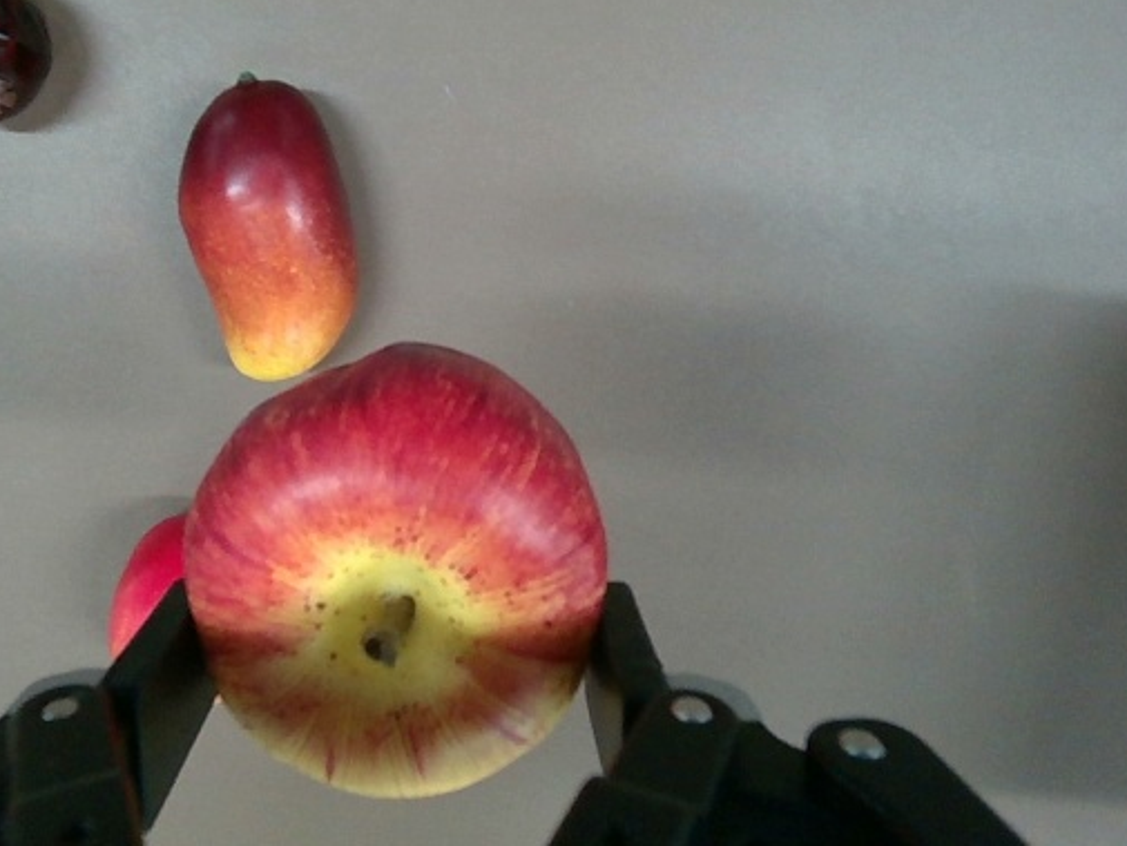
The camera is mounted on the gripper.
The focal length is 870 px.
Query: Am I right that the apple at pixel (393,534) is wider than 0.1 m? (Y/N)
Result: N
